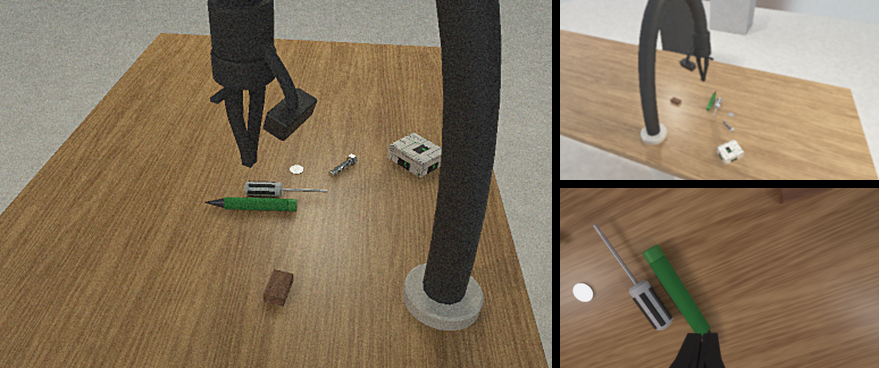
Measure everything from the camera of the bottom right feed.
At what distance from the camera does the coin appear in centimeters?
Roughly 21.3 cm
How far is the screwdriver from the end effector fingertips in centimeters?
Roughly 11.3 cm
distance gripper fingertips→the marker in centimeters?
Roughly 10.1 cm
In this wrist-cam shot, is the coin right of the fingers? Answer yes or no.
No
